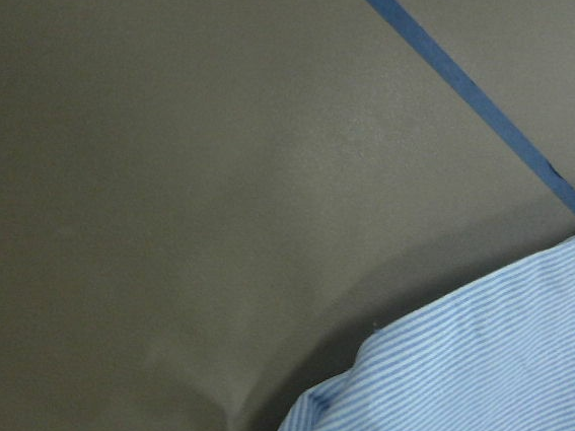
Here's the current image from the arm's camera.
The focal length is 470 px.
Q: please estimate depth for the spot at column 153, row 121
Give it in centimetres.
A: ~14.7 cm
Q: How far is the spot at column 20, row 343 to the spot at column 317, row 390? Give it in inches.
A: ~3.7 in
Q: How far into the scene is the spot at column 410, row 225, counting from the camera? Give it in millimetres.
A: ~188 mm
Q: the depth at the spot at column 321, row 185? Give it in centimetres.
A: ~17.1 cm
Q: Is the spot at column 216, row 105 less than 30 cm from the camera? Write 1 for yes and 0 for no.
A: 1
